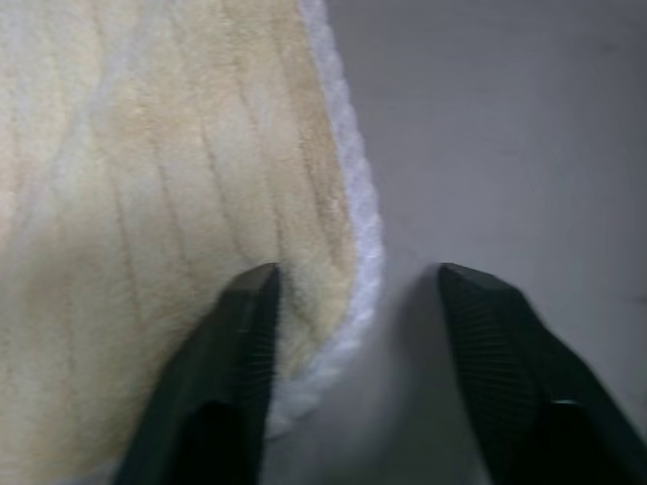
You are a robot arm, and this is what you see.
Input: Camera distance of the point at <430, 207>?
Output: 108 mm
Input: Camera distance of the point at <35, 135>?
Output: 112 mm
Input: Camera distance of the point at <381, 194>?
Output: 108 mm
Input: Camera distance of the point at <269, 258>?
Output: 100 mm
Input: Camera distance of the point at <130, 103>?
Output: 114 mm
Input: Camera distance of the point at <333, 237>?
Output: 103 mm
